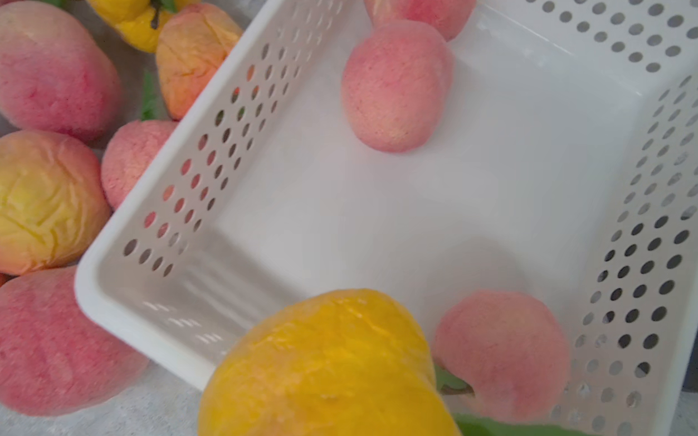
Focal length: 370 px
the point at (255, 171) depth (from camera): 26.1 cm
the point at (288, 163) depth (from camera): 26.6 cm
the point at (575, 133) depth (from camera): 29.9 cm
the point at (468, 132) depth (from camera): 29.0 cm
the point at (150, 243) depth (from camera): 18.6 cm
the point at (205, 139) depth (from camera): 19.7 cm
